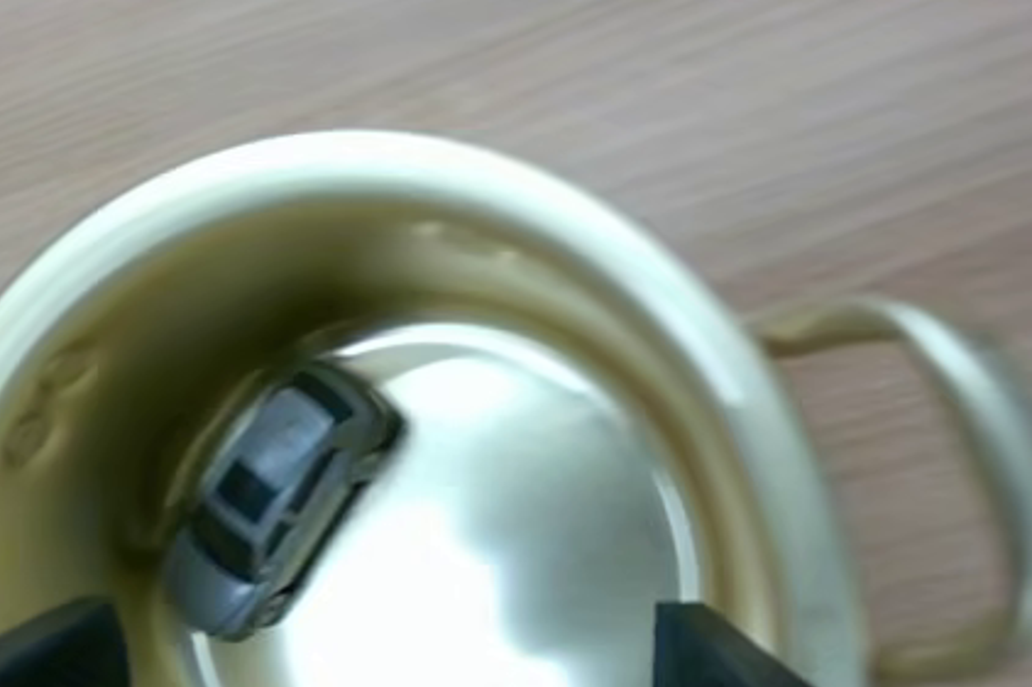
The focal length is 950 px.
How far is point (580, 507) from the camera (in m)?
0.209
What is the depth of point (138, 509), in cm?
21.1
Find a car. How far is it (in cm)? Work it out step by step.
Pixel: (280, 490)
Edge pixels: (186, 624), (354, 374)
Apparent size = √((354 − 186)² + (624 − 374)²) = 301 px
Real size ≈ 6.8 cm
Depth = focal length × real size / apparent size = 950 × 6.8 / 301 = 21.5 cm
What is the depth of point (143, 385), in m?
0.195
